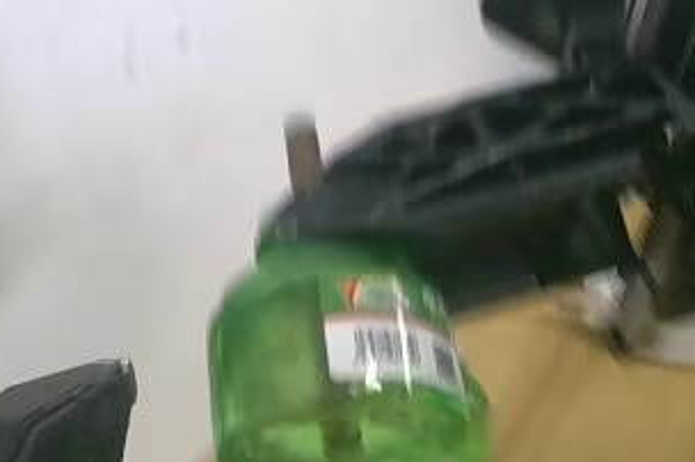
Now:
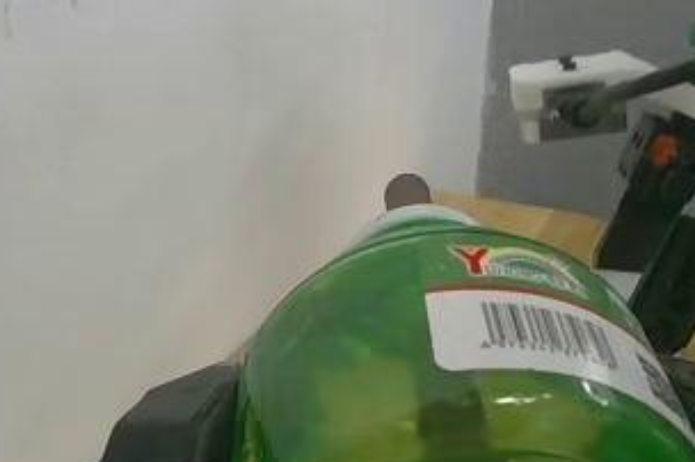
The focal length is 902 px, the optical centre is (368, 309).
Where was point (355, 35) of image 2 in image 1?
[429, 39]
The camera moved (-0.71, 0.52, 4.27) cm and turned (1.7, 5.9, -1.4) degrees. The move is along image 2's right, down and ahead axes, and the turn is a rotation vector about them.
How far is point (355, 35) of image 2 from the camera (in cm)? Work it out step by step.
Same point in image 1: (429, 39)
Lens distortion: small
Corrected for the turn = (429, 39) rotated by (-1.7, -5.9, 1.4) degrees = (342, 69)
Disparity in y = 69 - 35 = 34 px
Pixels from centre = 69 - 309 = -240 px
Depth = (focal length × move down - pixels from centre × move ahead) / disparity = (902 × 0.52 - (-240) × 4.27) / 34 = (469.04 - (-1024.8)) / 34 = 1493.84 / 34 = 43.9 cm
